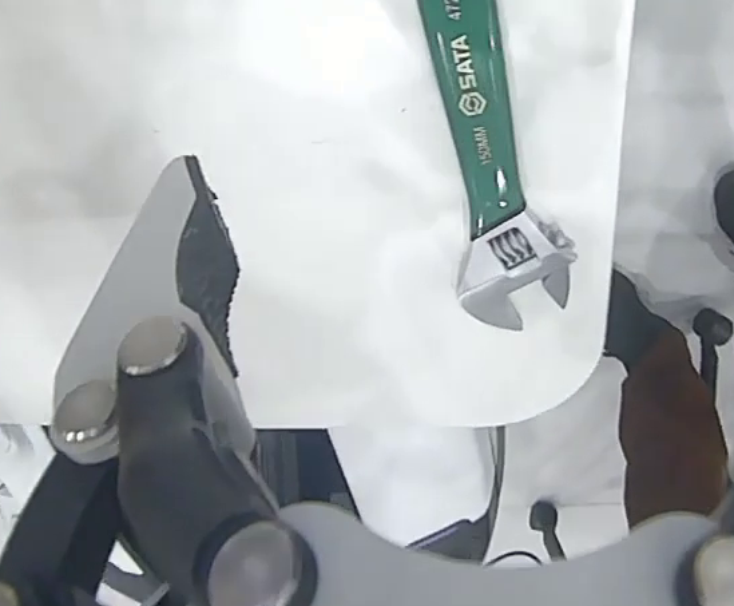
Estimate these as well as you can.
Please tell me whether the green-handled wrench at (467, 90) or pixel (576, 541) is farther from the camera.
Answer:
The more distant is pixel (576, 541).
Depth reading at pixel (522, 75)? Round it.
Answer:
17cm from the camera.
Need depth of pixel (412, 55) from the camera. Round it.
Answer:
Pixel (412, 55) sits about 17cm away.
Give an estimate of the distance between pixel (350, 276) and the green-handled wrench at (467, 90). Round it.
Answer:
Around 9cm, point to point.
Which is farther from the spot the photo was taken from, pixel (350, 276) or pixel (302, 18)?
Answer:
Pixel (350, 276) lies farther out.
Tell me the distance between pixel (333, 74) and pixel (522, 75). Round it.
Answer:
Roughly 5cm in a straight line.
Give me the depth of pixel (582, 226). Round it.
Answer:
That's 20cm.
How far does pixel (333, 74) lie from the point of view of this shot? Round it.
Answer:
Its depth is about 18cm.
